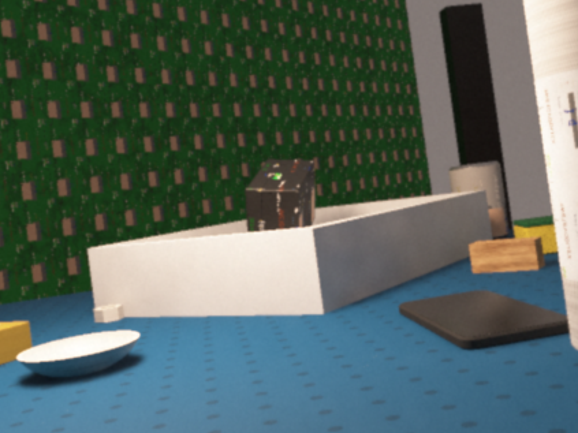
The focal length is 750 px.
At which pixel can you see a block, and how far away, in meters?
[507, 254], 0.747 meters

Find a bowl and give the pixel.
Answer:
(78, 347)

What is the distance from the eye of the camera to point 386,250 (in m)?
0.751

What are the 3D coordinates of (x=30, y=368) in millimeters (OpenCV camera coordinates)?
(-178, 105, 539)

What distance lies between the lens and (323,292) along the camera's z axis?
658 mm

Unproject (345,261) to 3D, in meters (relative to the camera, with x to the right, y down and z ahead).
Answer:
(0.052, 0.041, 0.690)

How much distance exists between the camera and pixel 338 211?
3.607 ft

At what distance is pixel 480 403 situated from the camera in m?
0.357

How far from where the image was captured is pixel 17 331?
0.648 m

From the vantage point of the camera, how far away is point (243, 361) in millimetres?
519

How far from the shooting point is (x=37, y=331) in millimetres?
796

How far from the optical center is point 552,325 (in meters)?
0.461
